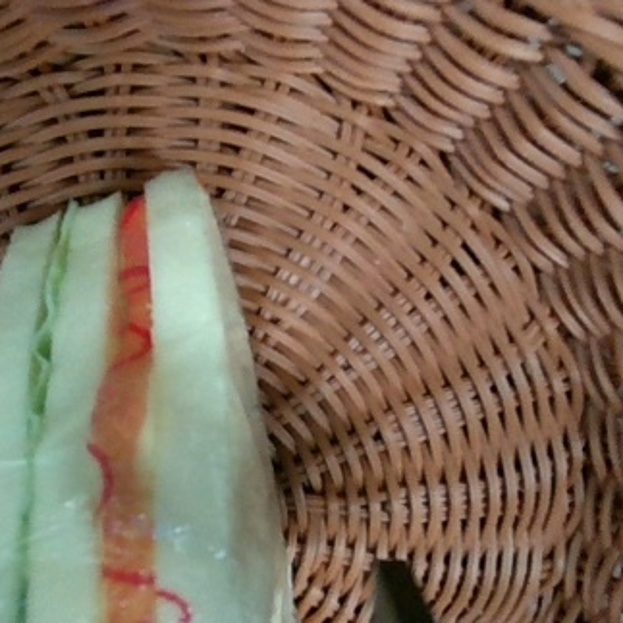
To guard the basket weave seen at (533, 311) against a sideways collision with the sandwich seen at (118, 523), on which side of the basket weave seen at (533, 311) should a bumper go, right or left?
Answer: left
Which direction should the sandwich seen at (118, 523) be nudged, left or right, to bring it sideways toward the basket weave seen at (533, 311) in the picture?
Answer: right
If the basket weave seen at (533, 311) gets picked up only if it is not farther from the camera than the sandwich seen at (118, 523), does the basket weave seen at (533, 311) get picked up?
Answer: no
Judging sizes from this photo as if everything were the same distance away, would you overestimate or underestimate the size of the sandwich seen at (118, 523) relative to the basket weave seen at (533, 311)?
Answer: overestimate
